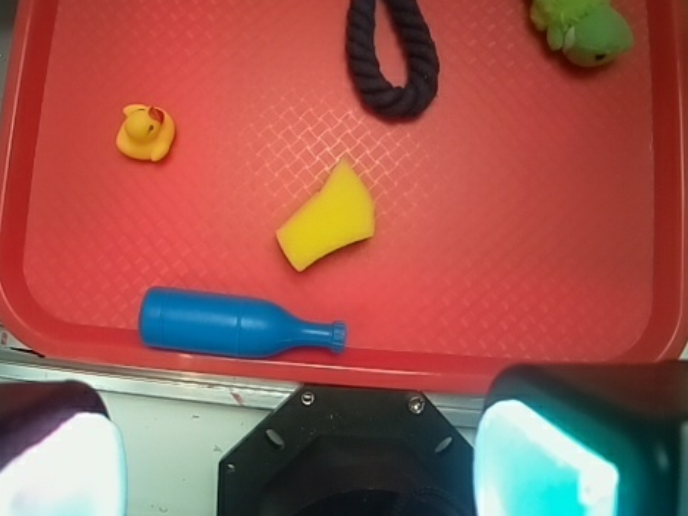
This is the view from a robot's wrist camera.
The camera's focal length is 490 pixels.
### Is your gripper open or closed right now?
Your gripper is open.

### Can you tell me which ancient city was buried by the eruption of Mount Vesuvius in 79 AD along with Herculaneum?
Pompeii was buried along with Herculaneum.

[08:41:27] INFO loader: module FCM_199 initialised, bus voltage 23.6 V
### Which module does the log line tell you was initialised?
The module initialised was FCM_199.

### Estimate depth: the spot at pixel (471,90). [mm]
297

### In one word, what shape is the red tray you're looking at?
Rectangular

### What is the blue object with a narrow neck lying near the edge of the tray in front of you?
A toy bottle

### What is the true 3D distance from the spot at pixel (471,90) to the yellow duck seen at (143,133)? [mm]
197

